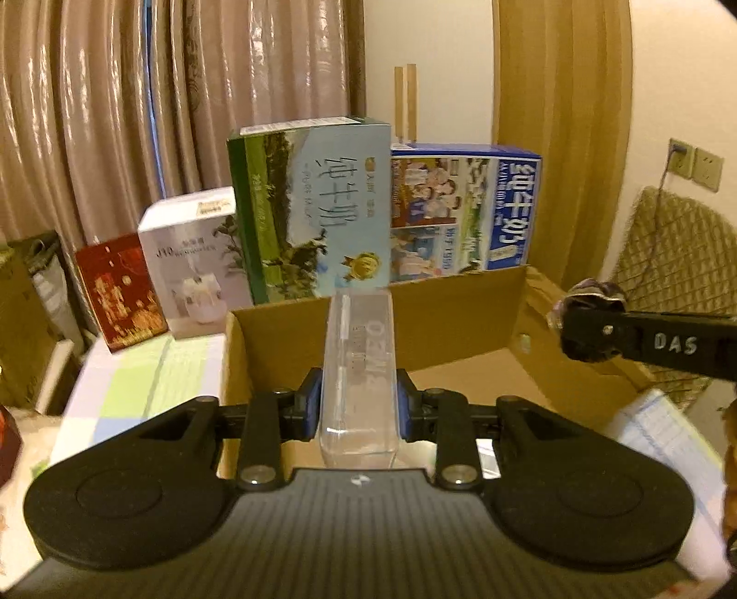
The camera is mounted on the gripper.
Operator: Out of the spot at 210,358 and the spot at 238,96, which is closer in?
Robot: The spot at 210,358.
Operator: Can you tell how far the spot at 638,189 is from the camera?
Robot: About 0.681 meters.
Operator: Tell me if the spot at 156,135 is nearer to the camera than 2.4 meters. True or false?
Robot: True.
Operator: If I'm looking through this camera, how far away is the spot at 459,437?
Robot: About 0.075 meters.
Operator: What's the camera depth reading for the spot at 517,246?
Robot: About 0.580 meters.
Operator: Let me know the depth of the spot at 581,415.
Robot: About 0.298 meters.
